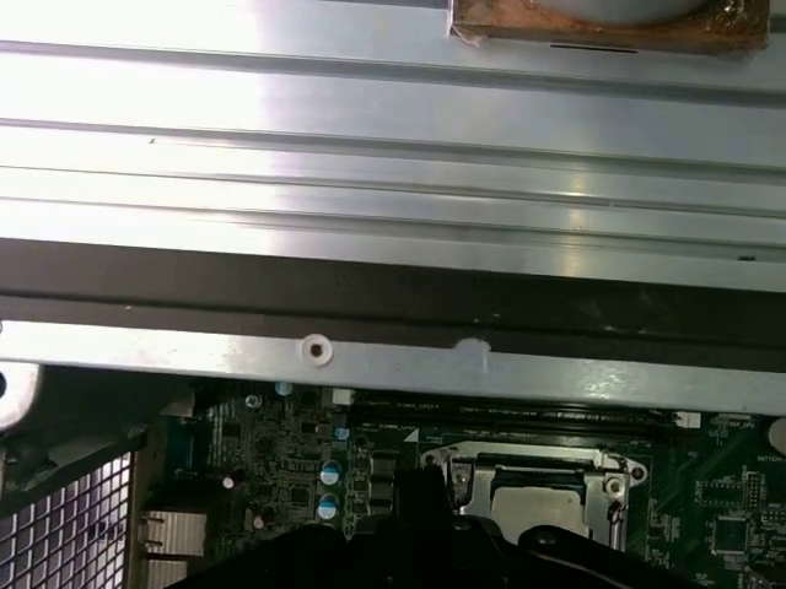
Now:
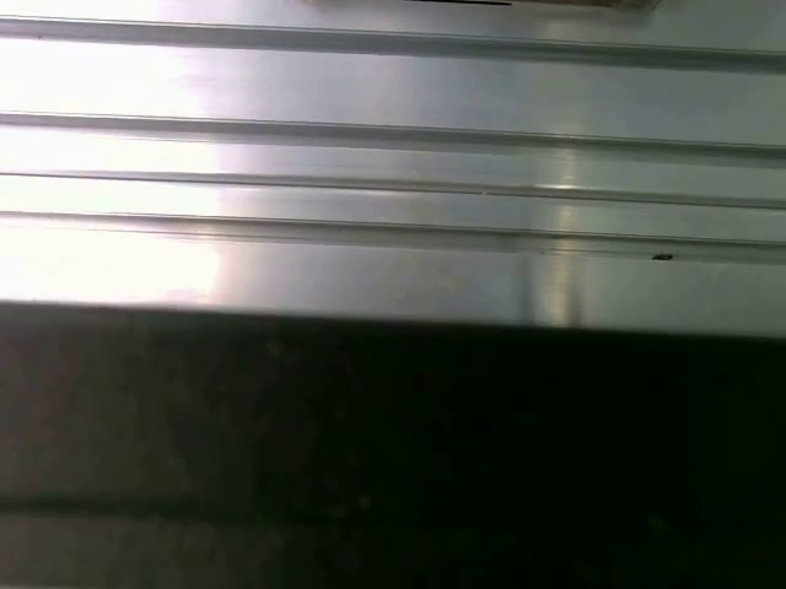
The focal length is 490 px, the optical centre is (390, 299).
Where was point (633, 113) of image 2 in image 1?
[730, 143]
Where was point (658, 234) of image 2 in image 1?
[745, 241]
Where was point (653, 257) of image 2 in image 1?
[738, 258]
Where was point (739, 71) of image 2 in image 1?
out of view
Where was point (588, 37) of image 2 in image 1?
[697, 80]
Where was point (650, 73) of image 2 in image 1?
[745, 110]
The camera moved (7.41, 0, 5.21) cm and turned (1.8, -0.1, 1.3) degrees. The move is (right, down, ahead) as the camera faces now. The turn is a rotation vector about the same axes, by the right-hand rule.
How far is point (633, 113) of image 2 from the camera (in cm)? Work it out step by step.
Same point in image 1: (730, 143)
Lens distortion: small
Corrected for the turn = (730, 143) rotated by (-1.8, 0.1, -1.3) degrees = (725, 152)
Shift in x = 725 − 633 = 92 px
Pixels from centre = 725 − 390 = 335 px
Depth = (focal length × move right − pixels from centre × move ahead) / shift = (490 × 7.41 − 335 × 5.21) / 92 = (3630.9 − 1745.35) / 92 = 1885.55 / 92 = 20.5 cm
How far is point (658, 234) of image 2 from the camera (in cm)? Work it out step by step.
Same point in image 1: (745, 241)
Lens distortion: small
Corrected for the turn = (745, 241) rotated by (-1.8, 0.1, -1.3) degrees = (744, 248)
Shift in x = 744 − 658 = 86 px
Pixels from centre = 744 − 390 = 354 px
Depth = (focal length × move right − pixels from centre × move ahead) / shift = (490 × 7.41 − 354 × 5.21) / 86 = (3630.9 − 1844.34) / 86 = 1786.56 / 86 = 20.8 cm
